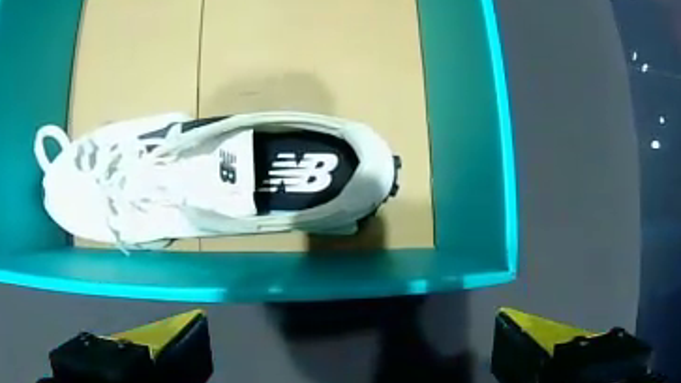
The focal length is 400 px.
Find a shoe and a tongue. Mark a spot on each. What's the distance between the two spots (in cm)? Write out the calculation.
Shoe: pixel (152, 183), depth ≈ 24.0 cm
Tongue: pixel (227, 169), depth ≈ 24.0 cm
Gap in the image plane ≈ 5.5 cm
Depth gap = 24.0 - 24.0 = 0.0 cm
Distance = √(gap in the image plane² + depth gap²) = √(5.5² + 0.0²) = 5.5 cm
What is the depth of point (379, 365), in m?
0.343
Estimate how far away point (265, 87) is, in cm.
34.6
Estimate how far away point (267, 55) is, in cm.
34.8
